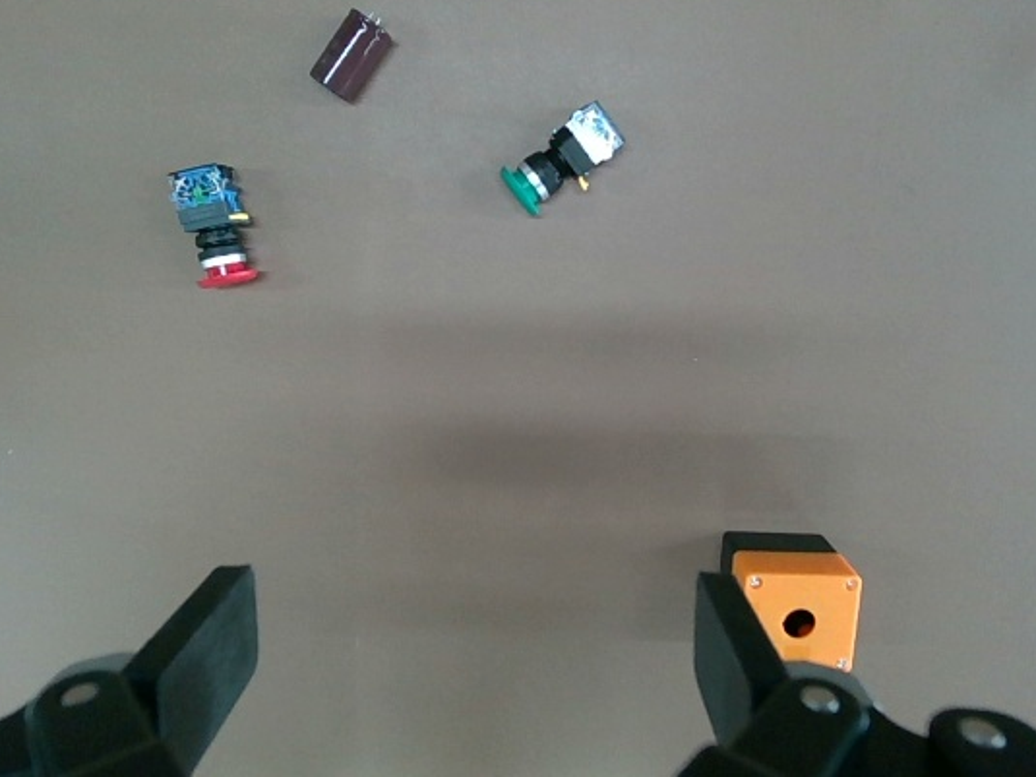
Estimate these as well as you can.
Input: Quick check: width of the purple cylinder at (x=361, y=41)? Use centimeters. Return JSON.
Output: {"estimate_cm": 3.2}
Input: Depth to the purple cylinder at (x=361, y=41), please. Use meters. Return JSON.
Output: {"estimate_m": 0.475}
